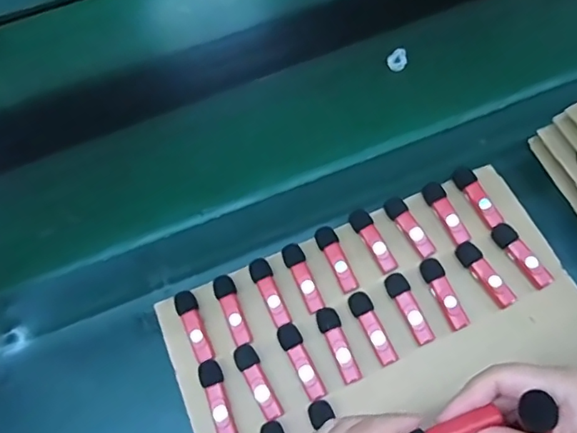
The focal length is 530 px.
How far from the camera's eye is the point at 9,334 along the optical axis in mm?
479

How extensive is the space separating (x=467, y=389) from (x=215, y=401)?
0.211 metres

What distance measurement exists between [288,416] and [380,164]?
0.268 metres

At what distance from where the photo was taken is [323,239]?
0.492 metres

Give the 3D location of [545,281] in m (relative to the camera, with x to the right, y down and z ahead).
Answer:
(0.226, 0.057, 0.462)

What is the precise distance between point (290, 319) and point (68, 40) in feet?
1.667

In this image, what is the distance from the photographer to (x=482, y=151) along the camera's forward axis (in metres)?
0.533

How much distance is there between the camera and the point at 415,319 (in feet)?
1.478

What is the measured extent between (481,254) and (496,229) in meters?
0.030

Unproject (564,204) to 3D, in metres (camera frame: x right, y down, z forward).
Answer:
(0.265, -0.011, 0.504)

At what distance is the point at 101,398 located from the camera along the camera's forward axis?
459mm

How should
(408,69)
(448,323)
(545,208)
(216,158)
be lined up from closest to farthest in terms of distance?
(448,323) → (545,208) → (216,158) → (408,69)

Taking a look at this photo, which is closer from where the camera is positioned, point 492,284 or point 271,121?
point 492,284

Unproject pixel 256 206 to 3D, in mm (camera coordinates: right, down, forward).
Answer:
(-33, -11, 546)

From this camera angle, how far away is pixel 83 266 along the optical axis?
0.505 metres

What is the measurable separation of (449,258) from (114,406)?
0.325m

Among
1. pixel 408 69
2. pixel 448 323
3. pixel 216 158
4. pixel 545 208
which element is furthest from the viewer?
pixel 408 69

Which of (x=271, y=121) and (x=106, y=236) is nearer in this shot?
(x=106, y=236)

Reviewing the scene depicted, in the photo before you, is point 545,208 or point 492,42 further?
point 492,42

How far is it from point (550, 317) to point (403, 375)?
0.139 metres

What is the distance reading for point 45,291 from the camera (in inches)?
19.45

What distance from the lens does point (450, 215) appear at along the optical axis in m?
0.486

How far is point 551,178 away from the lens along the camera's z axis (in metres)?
0.515
